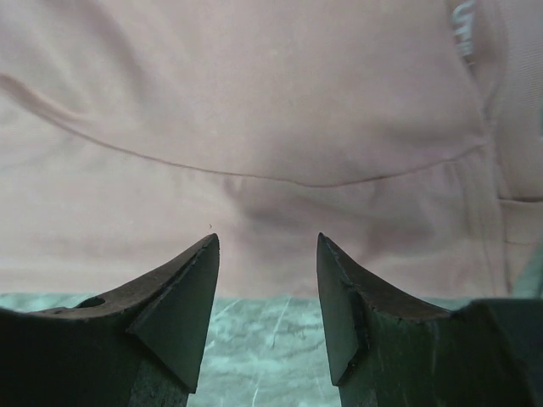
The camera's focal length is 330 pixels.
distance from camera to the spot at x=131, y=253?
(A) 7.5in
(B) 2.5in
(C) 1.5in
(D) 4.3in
A
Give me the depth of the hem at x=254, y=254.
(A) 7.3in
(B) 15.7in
A
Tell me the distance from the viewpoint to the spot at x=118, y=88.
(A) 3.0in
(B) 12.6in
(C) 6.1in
C
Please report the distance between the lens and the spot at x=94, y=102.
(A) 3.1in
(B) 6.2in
B
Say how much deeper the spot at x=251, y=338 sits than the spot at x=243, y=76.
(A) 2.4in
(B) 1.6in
A
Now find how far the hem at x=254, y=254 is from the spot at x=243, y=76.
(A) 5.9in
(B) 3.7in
B
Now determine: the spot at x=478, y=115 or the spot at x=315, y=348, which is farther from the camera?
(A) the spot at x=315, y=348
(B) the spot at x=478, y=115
A
